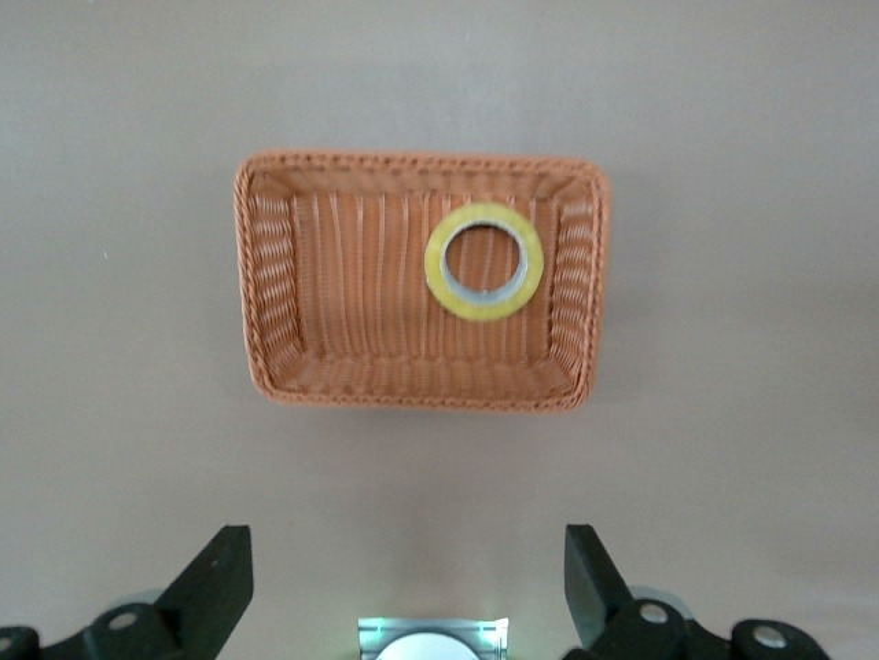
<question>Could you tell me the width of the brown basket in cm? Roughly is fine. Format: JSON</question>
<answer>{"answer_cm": 24}</answer>
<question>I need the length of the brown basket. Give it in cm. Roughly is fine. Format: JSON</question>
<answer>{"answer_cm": 34}</answer>
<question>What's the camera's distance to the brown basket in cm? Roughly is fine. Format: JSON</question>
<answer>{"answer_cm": 57}</answer>
